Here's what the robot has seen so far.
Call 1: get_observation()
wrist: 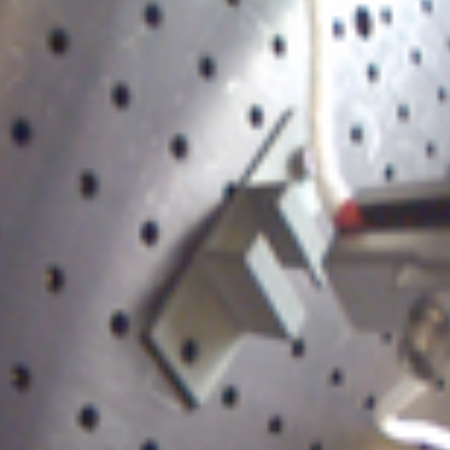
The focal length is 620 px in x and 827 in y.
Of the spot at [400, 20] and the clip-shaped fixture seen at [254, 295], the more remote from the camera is the spot at [400, 20].
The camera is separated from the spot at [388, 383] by 275 mm.
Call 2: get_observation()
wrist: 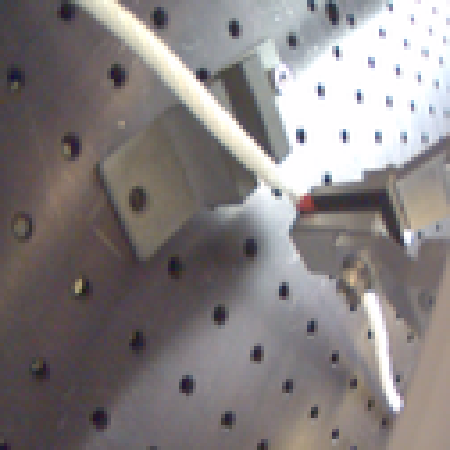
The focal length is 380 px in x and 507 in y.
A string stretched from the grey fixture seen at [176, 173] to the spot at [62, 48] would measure 52 mm.
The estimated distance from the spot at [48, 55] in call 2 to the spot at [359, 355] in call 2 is 192 mm.
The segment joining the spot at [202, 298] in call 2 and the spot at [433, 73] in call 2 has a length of 252 mm.
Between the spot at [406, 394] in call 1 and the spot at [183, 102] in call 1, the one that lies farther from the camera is the spot at [406, 394] in call 1.
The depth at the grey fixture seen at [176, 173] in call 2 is 133 mm.
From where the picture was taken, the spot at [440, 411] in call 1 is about 300 mm away.
